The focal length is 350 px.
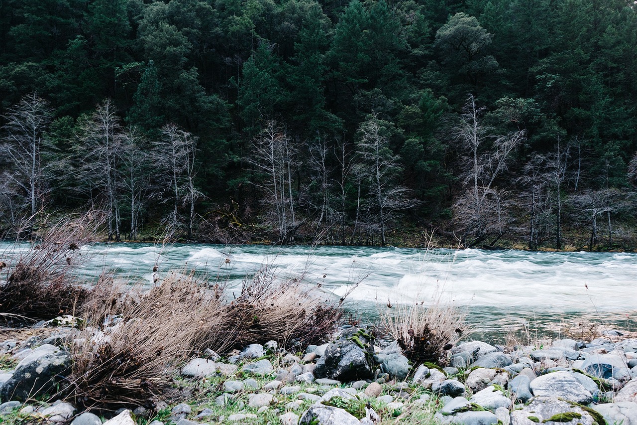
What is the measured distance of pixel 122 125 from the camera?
1590 inches

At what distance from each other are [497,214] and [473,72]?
21.2m

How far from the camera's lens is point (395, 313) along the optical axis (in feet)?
16.4

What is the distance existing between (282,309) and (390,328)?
1.59m

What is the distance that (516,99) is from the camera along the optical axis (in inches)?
1305

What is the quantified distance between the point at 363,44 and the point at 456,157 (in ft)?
52.4

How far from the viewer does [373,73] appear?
127ft

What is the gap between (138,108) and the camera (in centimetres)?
3381

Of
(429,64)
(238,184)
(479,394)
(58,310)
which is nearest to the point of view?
(479,394)

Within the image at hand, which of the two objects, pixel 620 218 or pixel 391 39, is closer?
pixel 620 218

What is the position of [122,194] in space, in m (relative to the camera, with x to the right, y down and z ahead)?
(-17.73, -1.62, 31.38)

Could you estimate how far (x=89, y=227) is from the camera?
18.7 ft

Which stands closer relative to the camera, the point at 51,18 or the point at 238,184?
the point at 238,184

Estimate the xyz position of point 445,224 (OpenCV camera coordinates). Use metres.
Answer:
(11.23, 1.10, 30.73)

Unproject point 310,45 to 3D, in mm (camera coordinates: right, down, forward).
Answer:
(-914, -18565, 38594)

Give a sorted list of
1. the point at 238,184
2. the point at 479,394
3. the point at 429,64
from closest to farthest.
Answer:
the point at 479,394 < the point at 238,184 < the point at 429,64

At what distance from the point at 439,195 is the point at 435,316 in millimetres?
30833

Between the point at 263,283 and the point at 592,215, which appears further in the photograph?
the point at 592,215

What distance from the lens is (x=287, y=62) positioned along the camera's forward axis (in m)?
42.8

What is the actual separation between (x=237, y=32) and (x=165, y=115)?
16189 millimetres

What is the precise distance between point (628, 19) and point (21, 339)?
183ft

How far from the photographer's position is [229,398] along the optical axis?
10.2 feet

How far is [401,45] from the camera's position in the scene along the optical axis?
1593 inches
